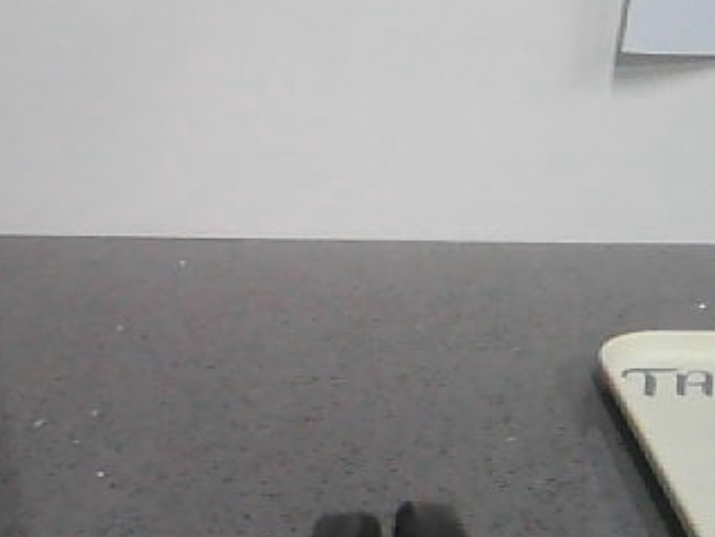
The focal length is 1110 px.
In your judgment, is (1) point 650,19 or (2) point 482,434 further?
(1) point 650,19

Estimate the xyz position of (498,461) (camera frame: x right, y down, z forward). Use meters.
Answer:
(0.052, 0.073, 0.414)

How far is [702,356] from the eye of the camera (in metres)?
0.506

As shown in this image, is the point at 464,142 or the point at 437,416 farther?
the point at 464,142

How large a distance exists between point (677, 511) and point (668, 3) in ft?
1.201

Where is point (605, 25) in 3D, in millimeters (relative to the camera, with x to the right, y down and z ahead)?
(145, -142, 652)

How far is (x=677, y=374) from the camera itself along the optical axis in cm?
49.0

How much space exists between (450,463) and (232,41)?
331mm

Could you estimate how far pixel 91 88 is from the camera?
0.654 metres

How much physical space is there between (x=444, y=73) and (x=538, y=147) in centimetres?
7.4

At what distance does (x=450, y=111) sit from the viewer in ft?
2.182

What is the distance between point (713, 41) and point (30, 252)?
1.357 ft

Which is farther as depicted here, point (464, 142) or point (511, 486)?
point (464, 142)

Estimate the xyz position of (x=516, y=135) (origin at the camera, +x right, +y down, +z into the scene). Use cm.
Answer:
(9.5, -8.0, 67.1)

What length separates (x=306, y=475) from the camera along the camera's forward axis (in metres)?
0.400

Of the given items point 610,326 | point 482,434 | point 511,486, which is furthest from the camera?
point 610,326

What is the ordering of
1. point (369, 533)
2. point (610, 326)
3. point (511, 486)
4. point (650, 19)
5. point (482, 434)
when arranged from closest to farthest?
point (369, 533)
point (511, 486)
point (482, 434)
point (610, 326)
point (650, 19)

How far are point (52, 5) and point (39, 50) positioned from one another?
2.7 cm

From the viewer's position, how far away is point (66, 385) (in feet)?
1.537

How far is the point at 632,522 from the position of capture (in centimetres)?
37.4

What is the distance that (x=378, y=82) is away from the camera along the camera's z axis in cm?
65.8

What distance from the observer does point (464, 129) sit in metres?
0.669

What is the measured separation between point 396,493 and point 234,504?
0.057 m
